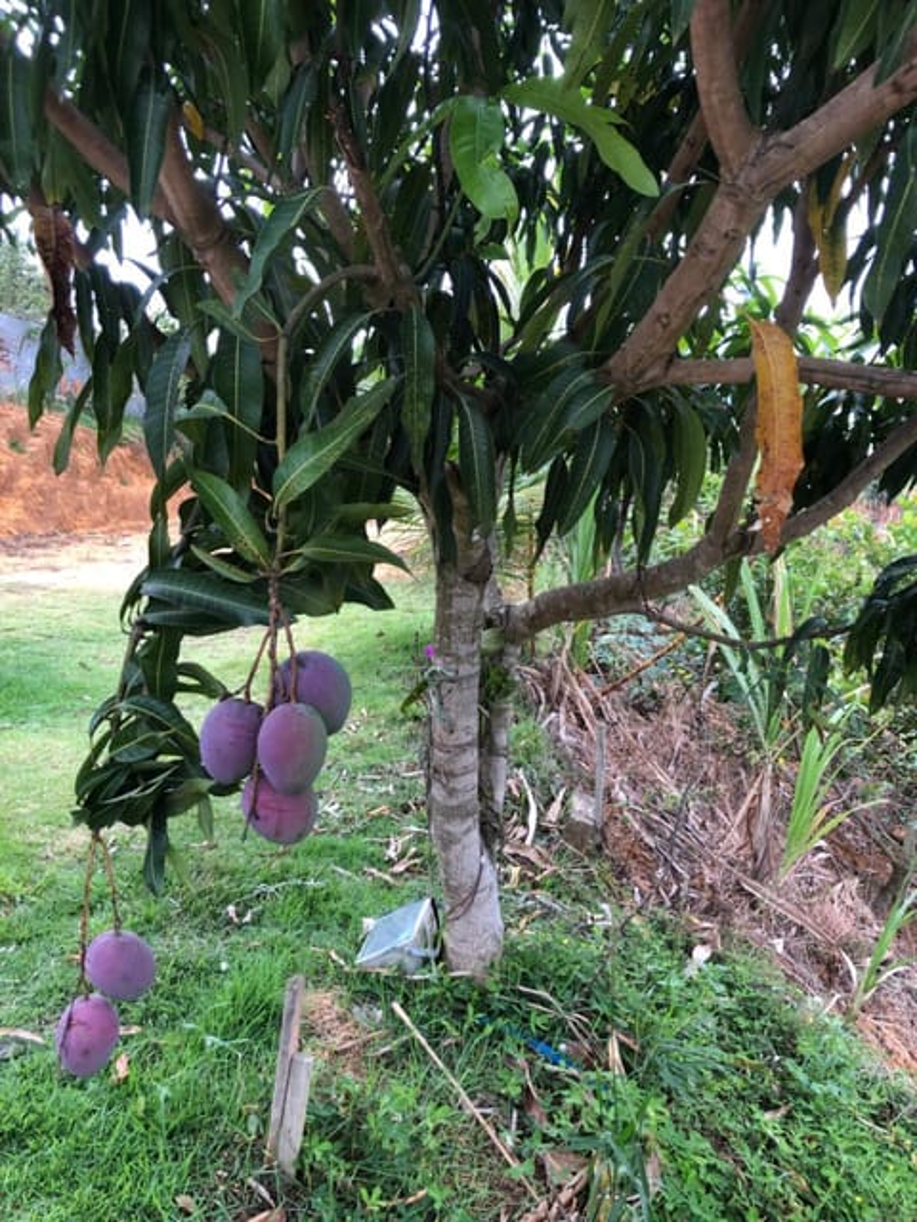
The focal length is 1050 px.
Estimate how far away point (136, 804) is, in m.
1.51
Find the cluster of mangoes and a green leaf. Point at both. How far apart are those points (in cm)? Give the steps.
Cluster of mangoes: at (279, 743), depth ≈ 118.7 cm
Green leaf: at (417, 380), depth ≈ 137.4 cm
Gap across the image ≈ 47.3 cm
Depth gap = 137.4 - 118.7 = 18.7 cm
Total distance = sqrt(gap across the image^2 + depth gap^2) = sqrt(47.3^2 + 18.7^2) = 50.9 cm
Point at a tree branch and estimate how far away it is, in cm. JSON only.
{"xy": [619, 589], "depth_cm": 210.2}
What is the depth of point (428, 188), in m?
1.66
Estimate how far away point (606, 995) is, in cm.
253.7
